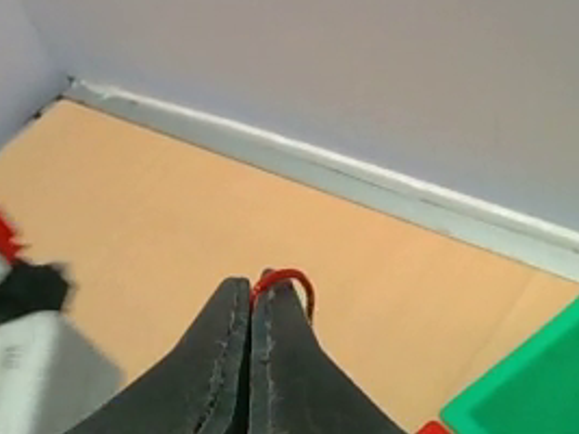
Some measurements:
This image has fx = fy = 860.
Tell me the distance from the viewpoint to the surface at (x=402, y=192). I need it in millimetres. 618 millimetres.
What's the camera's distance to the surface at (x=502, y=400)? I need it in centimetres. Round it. 39 centimetres.
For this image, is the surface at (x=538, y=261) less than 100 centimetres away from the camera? Yes.
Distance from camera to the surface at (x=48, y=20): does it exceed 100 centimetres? No.
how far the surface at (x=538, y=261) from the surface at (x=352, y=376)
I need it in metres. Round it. 0.14 metres.
